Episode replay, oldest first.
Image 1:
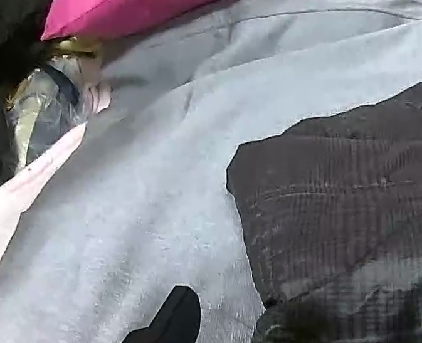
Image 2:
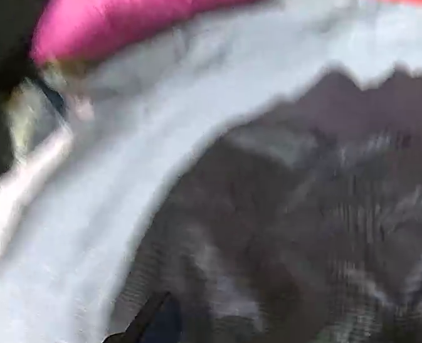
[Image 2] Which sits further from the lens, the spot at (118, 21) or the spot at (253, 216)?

The spot at (118, 21) is the more distant one.

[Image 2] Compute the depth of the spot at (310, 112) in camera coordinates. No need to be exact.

Maybe 0.33m.

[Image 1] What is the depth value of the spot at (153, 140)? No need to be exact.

It's about 0.41m away.

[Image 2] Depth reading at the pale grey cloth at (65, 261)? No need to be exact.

Close to 0.35m.

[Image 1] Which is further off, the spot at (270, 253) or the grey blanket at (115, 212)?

The grey blanket at (115, 212) is further away.

